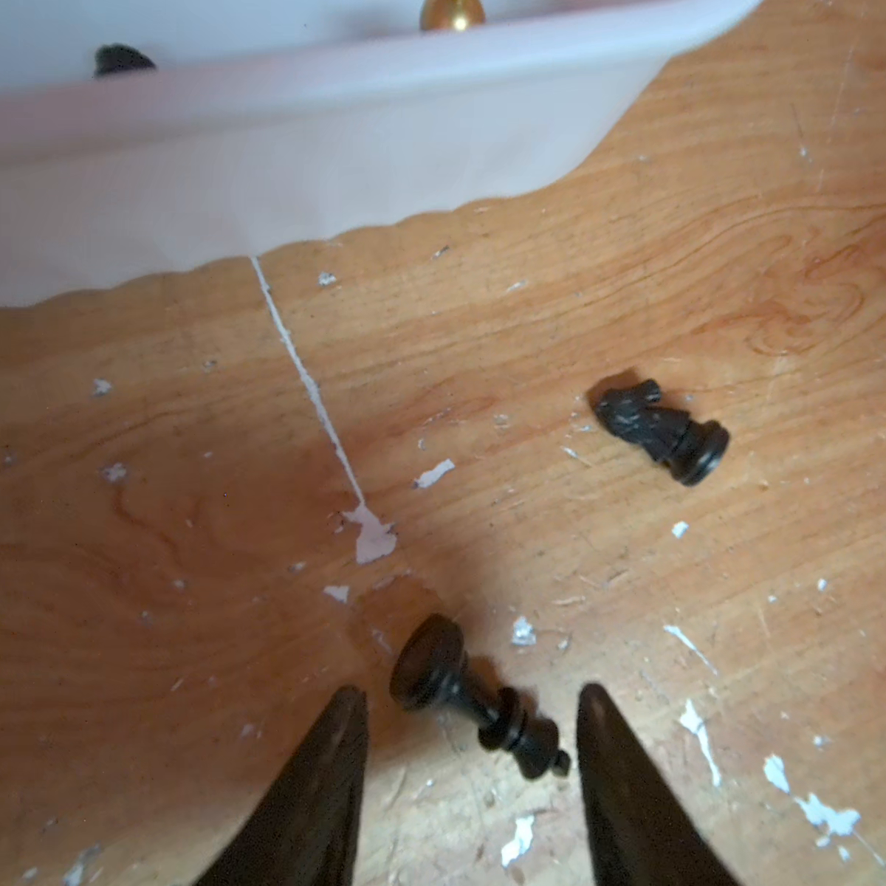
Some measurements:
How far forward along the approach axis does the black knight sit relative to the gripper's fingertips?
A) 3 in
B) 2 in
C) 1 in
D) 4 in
B
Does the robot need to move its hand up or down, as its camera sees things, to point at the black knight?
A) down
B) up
B
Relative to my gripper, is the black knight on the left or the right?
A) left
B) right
B
